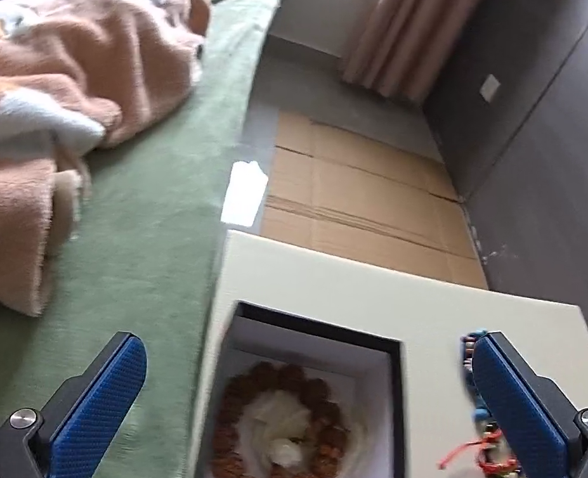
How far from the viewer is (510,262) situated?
38.95 inches

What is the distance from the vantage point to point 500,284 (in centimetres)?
101.4

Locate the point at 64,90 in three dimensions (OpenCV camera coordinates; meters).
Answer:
(-0.195, -0.122, 0.271)

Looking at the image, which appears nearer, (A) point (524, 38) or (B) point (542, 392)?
(B) point (542, 392)

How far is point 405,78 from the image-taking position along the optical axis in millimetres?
1581

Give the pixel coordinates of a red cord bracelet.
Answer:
[484, 454]

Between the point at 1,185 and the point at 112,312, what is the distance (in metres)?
0.110

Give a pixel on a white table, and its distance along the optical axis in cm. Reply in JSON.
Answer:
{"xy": [431, 306], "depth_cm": 33.5}

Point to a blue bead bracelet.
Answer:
(467, 354)

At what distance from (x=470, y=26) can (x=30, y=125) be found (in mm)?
1737

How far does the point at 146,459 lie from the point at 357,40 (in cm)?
162.3

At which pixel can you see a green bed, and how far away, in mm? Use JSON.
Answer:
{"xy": [151, 262], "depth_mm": 275}

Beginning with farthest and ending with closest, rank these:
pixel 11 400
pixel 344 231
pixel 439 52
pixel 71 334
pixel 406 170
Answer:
pixel 439 52 → pixel 406 170 → pixel 344 231 → pixel 71 334 → pixel 11 400

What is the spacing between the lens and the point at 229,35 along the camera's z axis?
0.586m

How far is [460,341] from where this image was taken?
31.8 cm

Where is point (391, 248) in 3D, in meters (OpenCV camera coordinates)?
(0.265, 0.028, 1.048)

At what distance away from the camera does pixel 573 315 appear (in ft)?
1.275

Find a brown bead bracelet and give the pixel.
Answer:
(316, 392)

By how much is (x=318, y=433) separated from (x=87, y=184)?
0.245 metres

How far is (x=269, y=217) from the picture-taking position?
0.990m

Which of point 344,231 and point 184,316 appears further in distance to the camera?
point 344,231

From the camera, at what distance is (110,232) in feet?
0.909
